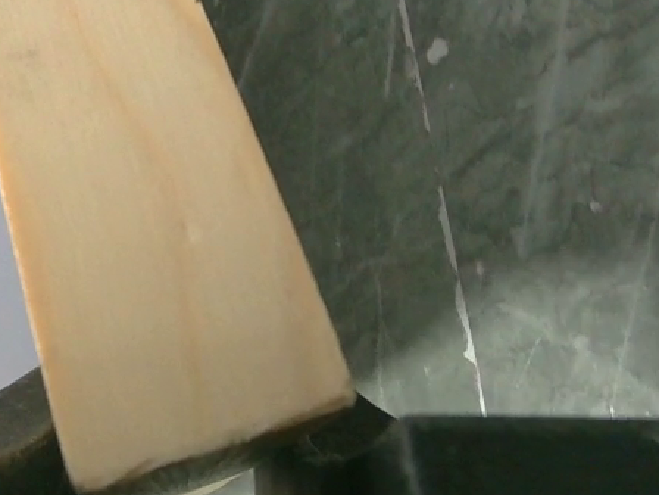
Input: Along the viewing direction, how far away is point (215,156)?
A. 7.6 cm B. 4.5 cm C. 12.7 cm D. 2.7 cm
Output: A. 7.6 cm
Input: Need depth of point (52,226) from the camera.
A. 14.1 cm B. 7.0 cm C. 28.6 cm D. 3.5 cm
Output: B. 7.0 cm
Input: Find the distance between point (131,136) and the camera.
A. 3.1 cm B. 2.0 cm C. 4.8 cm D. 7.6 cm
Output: D. 7.6 cm
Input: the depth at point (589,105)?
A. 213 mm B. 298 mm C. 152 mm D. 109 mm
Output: C. 152 mm
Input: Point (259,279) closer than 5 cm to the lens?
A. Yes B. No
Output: B. No
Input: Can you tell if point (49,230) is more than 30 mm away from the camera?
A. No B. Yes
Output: B. Yes
